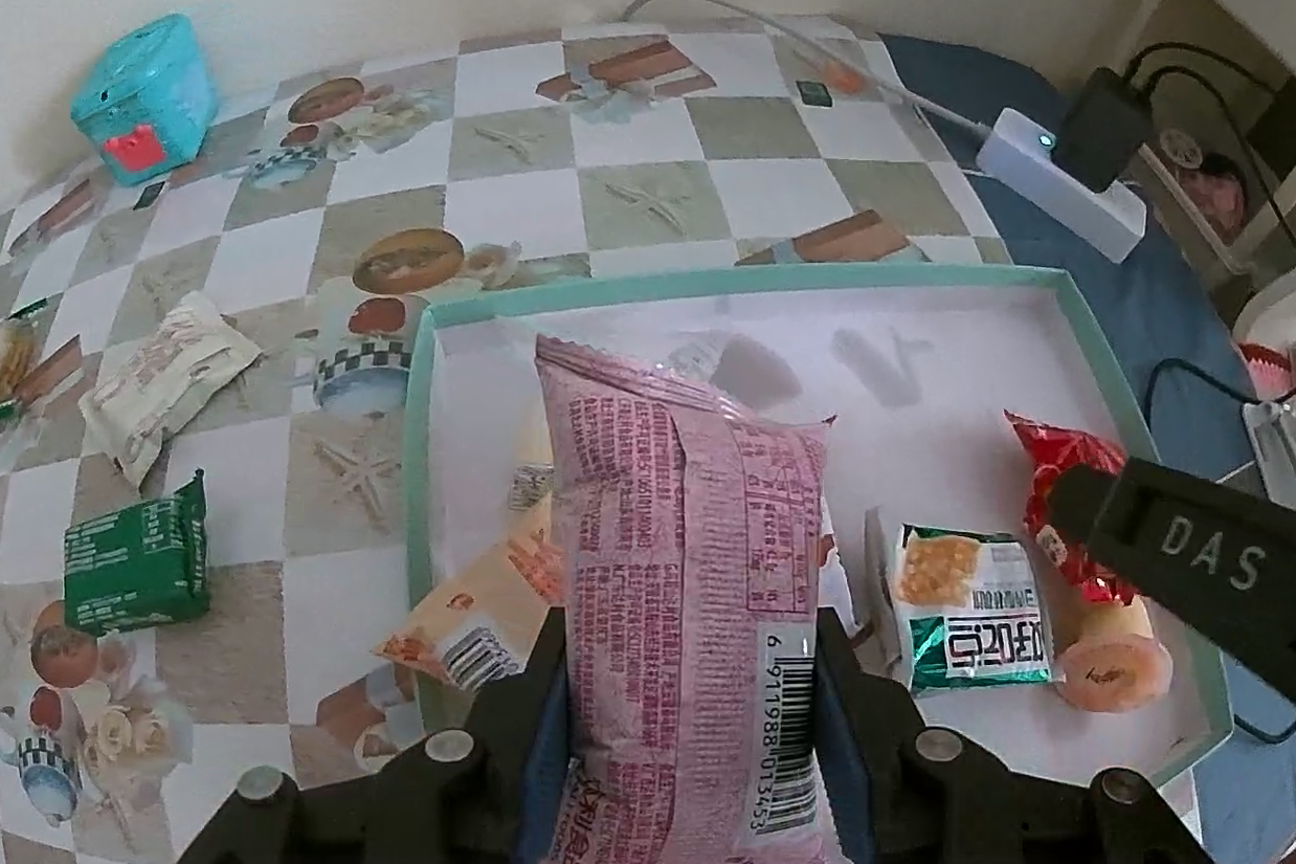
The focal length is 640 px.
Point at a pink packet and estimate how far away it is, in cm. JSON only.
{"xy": [687, 509], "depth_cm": 9.7}
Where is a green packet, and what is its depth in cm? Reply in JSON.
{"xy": [965, 603], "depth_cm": 19.0}
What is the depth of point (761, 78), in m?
0.343
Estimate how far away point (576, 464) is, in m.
0.101
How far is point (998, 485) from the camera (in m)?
0.242
